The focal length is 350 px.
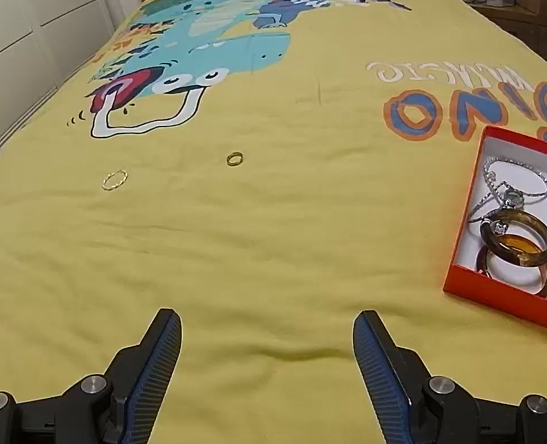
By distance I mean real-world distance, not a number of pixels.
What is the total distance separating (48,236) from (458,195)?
0.492 metres

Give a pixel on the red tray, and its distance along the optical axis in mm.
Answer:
(543,318), 202 mm

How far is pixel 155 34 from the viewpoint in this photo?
3.310 feet

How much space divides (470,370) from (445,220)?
0.473ft

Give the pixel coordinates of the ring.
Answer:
(235, 159)

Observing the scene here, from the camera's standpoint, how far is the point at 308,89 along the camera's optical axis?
0.500 meters

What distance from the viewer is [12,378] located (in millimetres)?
261

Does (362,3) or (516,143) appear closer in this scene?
(516,143)

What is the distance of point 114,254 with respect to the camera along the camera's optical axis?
349 mm

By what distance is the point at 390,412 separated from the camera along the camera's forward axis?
0.074m

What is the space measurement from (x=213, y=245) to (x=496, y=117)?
387 millimetres

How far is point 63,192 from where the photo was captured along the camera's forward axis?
1.492 feet

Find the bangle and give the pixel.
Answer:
[114, 179]

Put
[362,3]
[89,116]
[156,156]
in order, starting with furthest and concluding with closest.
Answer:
[362,3]
[89,116]
[156,156]

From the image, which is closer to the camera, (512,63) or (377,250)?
(377,250)

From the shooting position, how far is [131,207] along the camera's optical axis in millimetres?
395

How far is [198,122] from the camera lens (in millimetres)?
491

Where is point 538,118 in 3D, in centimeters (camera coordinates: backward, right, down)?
(-36.5, 36.5, -14.4)

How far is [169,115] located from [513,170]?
0.495 metres

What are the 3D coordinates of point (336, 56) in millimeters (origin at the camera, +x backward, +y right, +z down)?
(-586, 117, -303)
